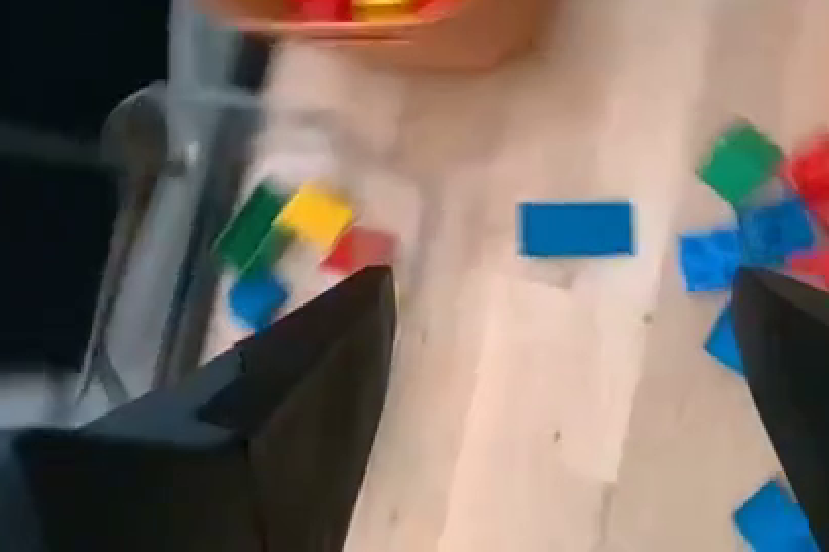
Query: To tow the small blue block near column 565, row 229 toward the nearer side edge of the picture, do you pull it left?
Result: No
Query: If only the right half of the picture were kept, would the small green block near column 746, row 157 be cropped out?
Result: No
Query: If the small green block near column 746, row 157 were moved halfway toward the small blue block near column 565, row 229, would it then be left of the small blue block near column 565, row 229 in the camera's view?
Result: No
